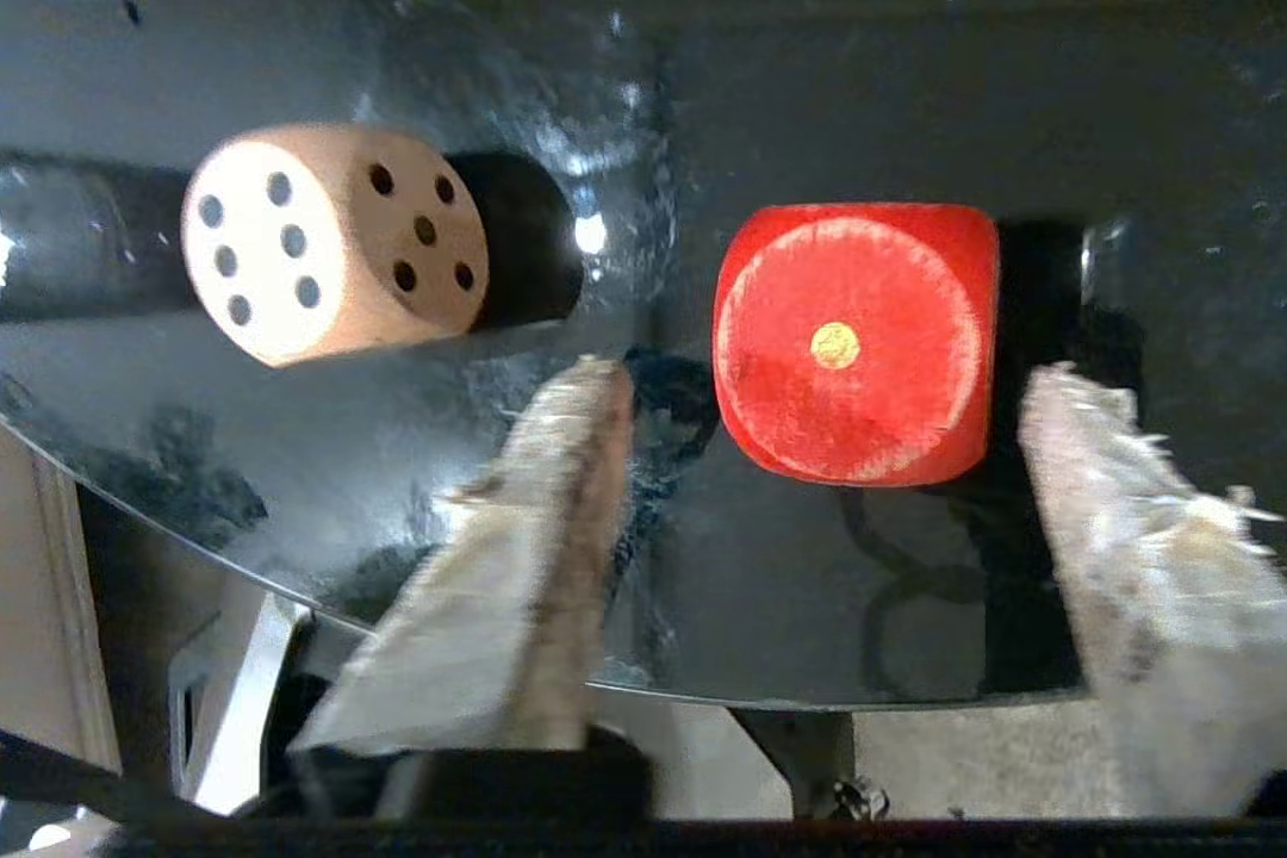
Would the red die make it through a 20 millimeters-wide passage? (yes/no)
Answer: no
